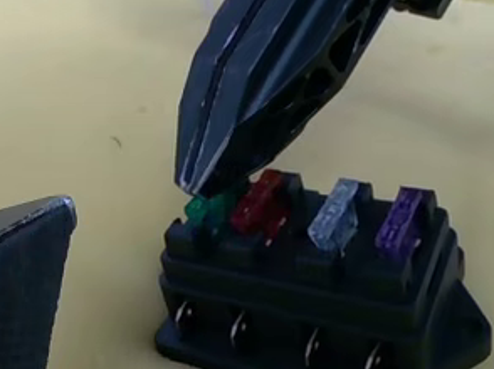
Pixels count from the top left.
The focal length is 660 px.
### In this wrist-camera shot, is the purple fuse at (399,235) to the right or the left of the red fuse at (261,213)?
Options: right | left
right

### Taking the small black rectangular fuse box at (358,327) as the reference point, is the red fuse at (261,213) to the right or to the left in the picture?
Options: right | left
left

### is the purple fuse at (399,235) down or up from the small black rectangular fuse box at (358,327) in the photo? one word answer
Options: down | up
up

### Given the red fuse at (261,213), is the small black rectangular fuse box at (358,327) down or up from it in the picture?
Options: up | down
down

